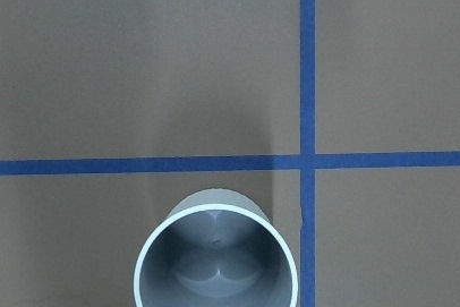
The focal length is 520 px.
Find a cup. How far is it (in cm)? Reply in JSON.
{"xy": [215, 278], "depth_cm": 35.7}
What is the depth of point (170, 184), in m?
0.356
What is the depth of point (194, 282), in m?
0.357
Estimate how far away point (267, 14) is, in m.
0.346
